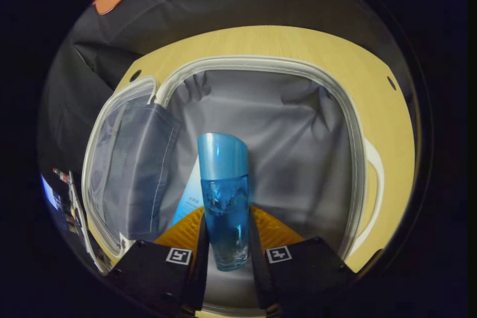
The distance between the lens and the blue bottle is 11.4 centimetres.
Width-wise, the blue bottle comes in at 3.6 centimetres.
